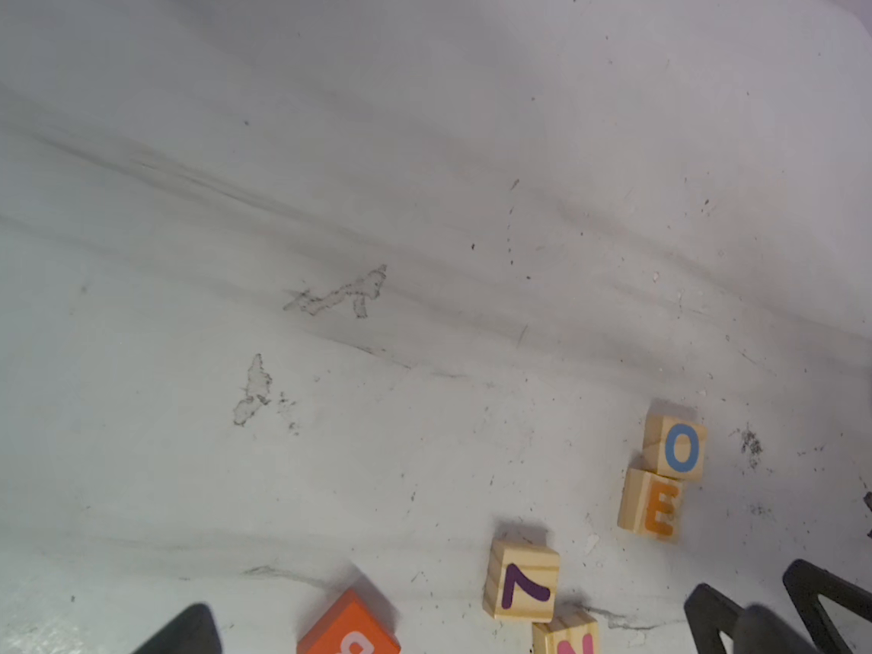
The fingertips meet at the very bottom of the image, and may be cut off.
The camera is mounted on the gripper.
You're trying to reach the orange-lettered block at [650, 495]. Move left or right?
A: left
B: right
B
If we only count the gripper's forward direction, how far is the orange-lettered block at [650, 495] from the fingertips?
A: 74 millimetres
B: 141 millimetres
B
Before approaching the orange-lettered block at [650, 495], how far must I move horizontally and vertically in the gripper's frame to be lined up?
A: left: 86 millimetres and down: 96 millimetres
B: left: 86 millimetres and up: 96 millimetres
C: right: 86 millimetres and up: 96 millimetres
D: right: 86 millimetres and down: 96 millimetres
D
